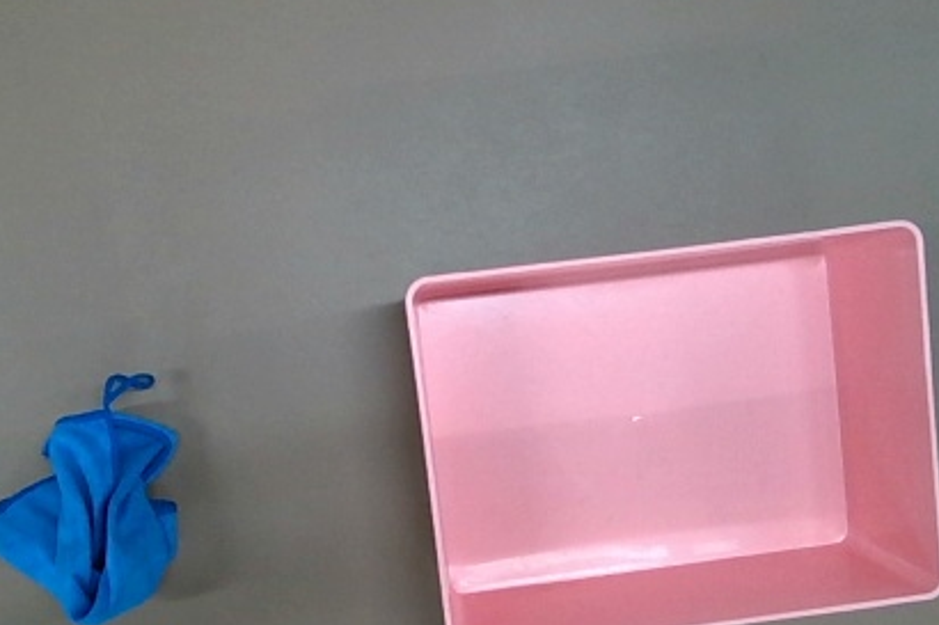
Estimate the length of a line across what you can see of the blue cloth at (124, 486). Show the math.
Physical span ≈ 13.1 cm
Opposite edges: (39, 581), (174, 431)
Span in the image = √((174 - 39)² + (581 - 431)²) = 202 px
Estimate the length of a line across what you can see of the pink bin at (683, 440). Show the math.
Physical span ≈ 33.1 cm
Opposite edges: (429, 471), (934, 412)
Span in the image = √((934 - 429)² + (471 - 412)²) = 508 px
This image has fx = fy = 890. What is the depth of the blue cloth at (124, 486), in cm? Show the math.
Depth = focal length × physical span / span in the image = 890 × 13.1 / 202 = 57.7 cm
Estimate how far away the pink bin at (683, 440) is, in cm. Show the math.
Depth = focal length × physical span / span in the image = 890 × 33.1 / 508 = 58.0 cm
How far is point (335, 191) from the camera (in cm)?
62.1
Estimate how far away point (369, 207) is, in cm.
62.3
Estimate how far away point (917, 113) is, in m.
0.629
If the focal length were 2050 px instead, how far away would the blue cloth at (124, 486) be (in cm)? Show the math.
Depth = focal length × physical span / span in the image = 2050 × 13.1 / 202 = 132.9 cm
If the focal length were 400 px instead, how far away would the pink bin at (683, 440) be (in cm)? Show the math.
Depth = focal length × physical span / span in the image = 400 × 33.1 / 508 = 26.1 cm
